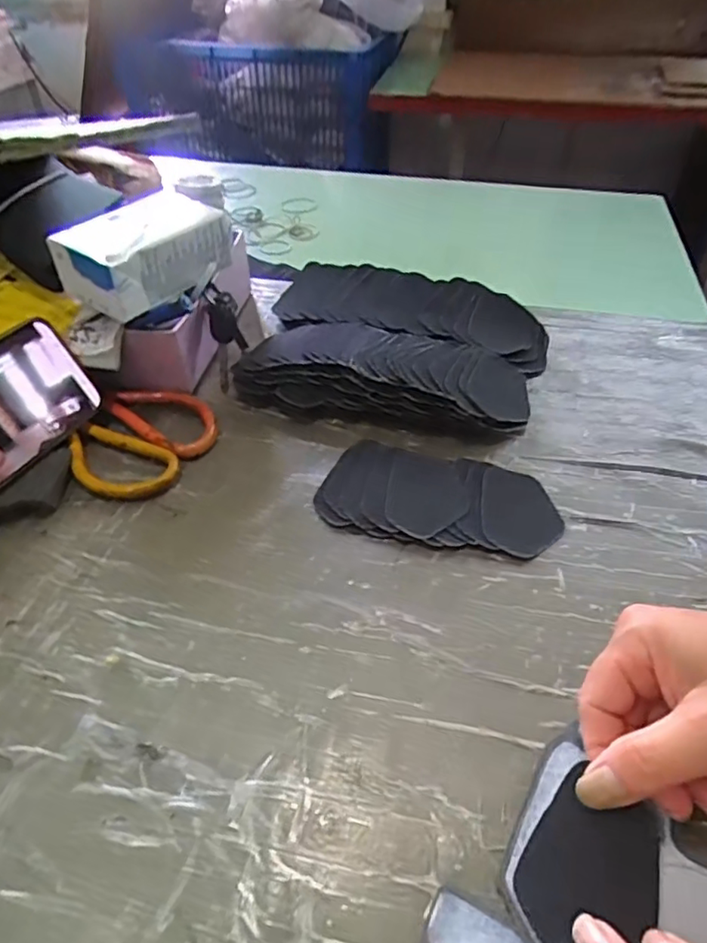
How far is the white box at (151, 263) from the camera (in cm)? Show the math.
Endpoints: (63, 290), (230, 220)
Real size ≈ 12.9 cm
Size in the image = √((230 - 63)² + (290 - 220)²) = 181 px
Focal length ≈ 590 px
Depth = focal length · real size / size in the image = 590 · 12.9 / 181 = 42.0 cm
